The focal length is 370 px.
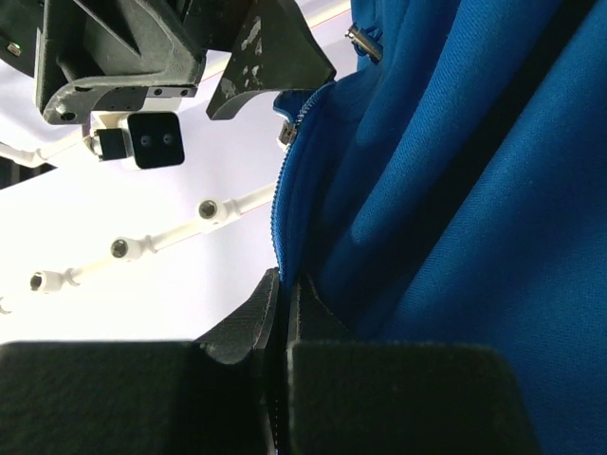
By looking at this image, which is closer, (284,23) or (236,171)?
(284,23)

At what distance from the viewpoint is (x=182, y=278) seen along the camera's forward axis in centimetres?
80.7

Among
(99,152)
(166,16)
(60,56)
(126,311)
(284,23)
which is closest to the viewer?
(166,16)

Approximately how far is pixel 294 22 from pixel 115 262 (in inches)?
19.05

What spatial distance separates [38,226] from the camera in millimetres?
924

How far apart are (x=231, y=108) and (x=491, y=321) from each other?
21.9 cm

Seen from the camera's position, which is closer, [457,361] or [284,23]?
[457,361]

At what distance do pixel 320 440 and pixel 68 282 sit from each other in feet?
2.201

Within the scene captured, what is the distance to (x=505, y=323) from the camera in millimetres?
135

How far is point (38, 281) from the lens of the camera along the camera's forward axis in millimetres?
569

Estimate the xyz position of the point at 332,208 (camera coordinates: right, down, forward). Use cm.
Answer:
(1.1, -1.0, 15.5)

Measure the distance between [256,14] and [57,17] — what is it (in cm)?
10.5

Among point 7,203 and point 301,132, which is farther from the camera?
point 7,203

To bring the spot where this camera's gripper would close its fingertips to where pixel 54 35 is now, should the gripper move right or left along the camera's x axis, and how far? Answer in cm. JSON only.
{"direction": "left", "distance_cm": 11.1}

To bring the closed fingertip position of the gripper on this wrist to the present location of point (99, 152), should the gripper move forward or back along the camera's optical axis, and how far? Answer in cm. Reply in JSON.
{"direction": "forward", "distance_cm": 12.0}

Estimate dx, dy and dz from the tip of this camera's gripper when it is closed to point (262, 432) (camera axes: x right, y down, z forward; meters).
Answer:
(-0.002, 0.020, -0.078)

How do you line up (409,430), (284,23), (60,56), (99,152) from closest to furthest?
(409,430)
(60,56)
(284,23)
(99,152)

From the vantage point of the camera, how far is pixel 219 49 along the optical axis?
9.53 inches

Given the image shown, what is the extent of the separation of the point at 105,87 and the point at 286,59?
0.097 m

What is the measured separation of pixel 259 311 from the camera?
10.0 centimetres

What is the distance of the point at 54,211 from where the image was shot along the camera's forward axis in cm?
92.8

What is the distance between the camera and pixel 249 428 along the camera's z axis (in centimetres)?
6.5

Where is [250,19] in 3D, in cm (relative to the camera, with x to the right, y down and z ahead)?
(-3.4, -13.0, 22.6)

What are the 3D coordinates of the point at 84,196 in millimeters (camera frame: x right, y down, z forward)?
(-557, -89, 924)

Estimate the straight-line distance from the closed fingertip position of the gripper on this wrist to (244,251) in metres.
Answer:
0.662

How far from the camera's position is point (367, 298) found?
0.495 feet

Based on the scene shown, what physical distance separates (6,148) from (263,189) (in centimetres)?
64.1
